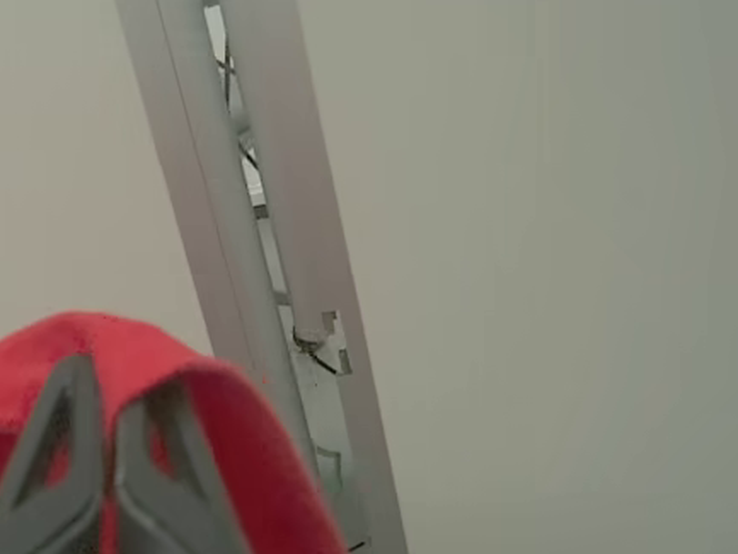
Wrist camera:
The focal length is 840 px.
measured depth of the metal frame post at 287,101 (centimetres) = 38.0
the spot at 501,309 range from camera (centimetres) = 40.9
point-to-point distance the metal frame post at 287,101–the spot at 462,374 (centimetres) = 14.8
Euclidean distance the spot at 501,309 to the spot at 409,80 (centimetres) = 10.9
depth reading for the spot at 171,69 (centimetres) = 37.2
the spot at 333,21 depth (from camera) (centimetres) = 36.9
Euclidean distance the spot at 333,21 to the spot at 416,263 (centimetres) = 11.4
